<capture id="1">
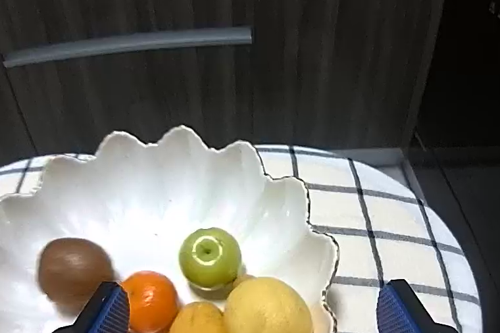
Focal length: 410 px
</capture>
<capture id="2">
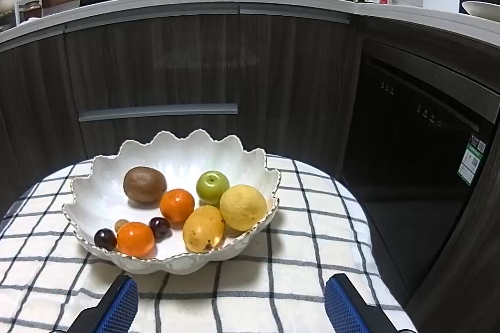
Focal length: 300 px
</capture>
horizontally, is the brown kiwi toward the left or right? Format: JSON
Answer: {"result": "left"}
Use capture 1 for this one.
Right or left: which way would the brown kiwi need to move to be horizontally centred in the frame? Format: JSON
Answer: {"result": "right"}
